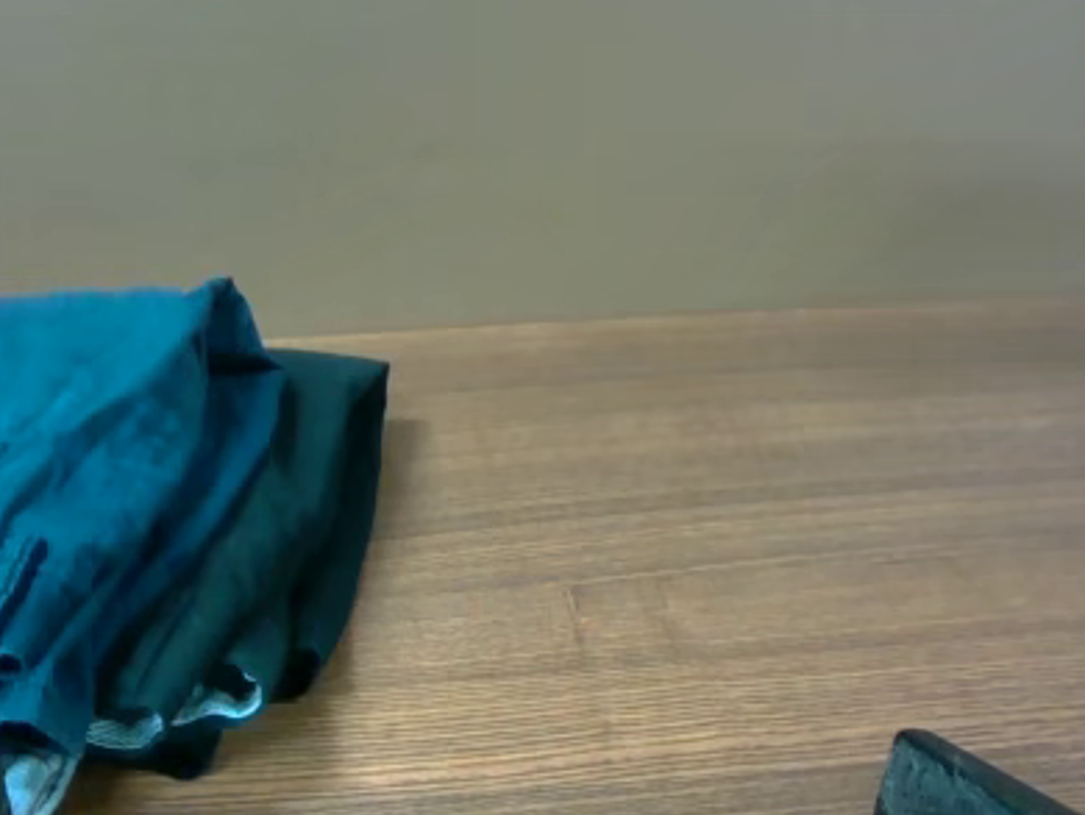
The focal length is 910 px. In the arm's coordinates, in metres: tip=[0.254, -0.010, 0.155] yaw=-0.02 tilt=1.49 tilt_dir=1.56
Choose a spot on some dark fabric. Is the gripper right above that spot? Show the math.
Dark fabric: at (235, 643)
Going straight down, the gripper lands: below the image
Offset right in the image ≈ -0.072 m
Offset up in the image ≈ 0.151 m
Image right, in the arm's axes = (cos(yaw), sin(yaw)) = (cos(-0.02), sin(-0.02)) = (1.000, -0.020)
Image up, in the arm's axes = (-sin(yaw), cos(yaw)) = (0.020, 1.000)
Move = offset right · image right + offset up · image up = -0.072 · (1.000, -0.020) + 0.151 · (0.020, 1.000) = (-0.069, 0.152) m
Target = tip + move = (0.254, -0.010) + (-0.069, 0.152) = (0.185, 0.142) m
Distance to move = √((-0.069)² + 0.152²) = 0.167 m
Lined up (within 0.02 m)? 0.167 ≥ 0.02, so no
